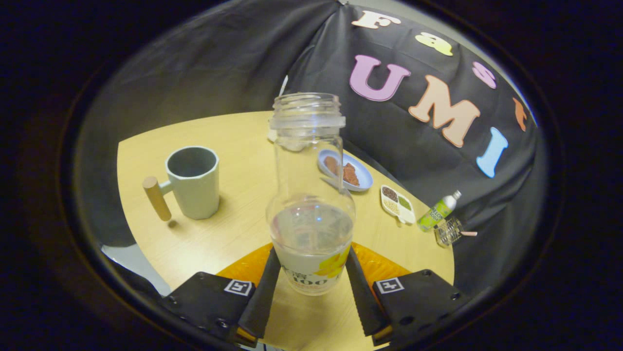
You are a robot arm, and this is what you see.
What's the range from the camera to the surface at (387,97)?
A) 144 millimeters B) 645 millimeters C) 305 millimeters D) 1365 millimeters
B
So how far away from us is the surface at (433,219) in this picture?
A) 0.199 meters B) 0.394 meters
B
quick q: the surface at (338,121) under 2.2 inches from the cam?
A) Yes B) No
B
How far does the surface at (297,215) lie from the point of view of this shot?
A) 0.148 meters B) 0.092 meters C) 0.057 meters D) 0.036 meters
B
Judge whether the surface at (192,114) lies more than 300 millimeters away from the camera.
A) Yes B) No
A
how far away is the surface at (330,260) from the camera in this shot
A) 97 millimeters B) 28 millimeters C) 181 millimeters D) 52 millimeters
A
